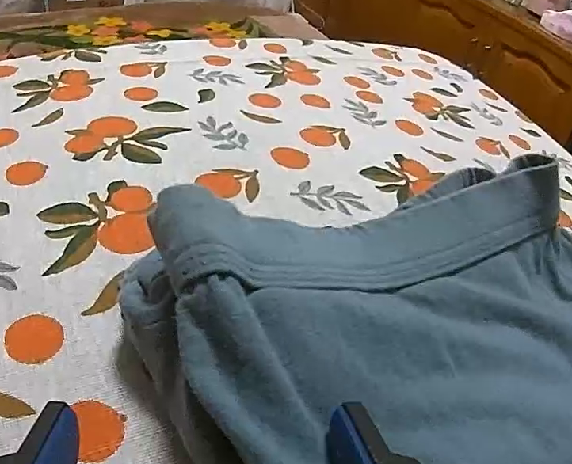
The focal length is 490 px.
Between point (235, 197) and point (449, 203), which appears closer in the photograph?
point (449, 203)

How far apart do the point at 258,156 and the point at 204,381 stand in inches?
6.22

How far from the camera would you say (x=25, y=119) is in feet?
0.780

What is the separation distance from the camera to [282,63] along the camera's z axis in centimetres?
35.0

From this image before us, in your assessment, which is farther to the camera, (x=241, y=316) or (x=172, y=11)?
(x=172, y=11)

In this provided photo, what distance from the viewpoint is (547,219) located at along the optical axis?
190 millimetres

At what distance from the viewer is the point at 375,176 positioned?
25.7 centimetres

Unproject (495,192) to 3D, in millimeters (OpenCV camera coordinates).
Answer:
(84, -17, 183)

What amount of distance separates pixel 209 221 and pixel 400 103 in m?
0.252

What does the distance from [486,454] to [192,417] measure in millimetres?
83

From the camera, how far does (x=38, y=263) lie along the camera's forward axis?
16.6 cm

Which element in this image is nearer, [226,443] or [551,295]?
[226,443]

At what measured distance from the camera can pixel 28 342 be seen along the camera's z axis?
0.140 meters

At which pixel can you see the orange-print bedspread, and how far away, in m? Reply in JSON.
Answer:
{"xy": [26, 141], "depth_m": 0.223}

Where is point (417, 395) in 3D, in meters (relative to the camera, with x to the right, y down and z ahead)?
(0.038, 0.044, 0.127)

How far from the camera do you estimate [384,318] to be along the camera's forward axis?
134 millimetres

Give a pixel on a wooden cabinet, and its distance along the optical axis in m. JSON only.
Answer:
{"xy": [493, 30], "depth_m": 1.291}

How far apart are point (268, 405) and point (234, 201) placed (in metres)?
0.123

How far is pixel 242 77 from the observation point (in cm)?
31.9
